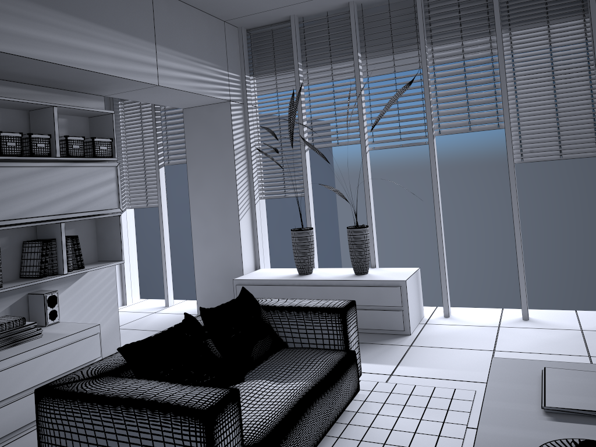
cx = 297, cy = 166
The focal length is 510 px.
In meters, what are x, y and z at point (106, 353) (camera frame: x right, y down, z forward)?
(-1.60, 1.57, 4.30)

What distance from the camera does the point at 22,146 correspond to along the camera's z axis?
11.6 ft

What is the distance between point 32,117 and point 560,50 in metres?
4.28

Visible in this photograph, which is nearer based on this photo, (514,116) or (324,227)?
(514,116)

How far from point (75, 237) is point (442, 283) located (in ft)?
10.3

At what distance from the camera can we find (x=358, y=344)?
3.24 m

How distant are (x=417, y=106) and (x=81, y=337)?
11.2 ft

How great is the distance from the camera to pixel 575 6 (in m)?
4.51

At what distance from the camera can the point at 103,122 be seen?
426 cm

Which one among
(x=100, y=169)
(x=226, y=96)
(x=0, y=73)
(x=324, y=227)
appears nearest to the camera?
(x=0, y=73)

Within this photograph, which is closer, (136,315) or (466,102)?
(466,102)

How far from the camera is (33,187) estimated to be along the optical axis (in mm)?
3473

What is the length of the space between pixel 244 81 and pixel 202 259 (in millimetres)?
1957

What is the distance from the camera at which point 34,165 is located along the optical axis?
3.49 m

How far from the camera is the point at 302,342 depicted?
125 inches

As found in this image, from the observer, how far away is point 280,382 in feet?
8.70

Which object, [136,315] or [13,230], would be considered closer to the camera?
[13,230]

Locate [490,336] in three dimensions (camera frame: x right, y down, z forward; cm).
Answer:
(151, 133, 402)

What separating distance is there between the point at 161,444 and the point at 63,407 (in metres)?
0.49

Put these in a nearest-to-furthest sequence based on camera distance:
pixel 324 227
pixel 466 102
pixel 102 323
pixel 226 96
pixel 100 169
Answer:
pixel 100 169 < pixel 102 323 < pixel 466 102 < pixel 226 96 < pixel 324 227

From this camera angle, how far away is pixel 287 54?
5.68 metres

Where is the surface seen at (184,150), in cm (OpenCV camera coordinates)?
(-134, -19, 606)

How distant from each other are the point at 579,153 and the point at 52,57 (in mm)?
4126
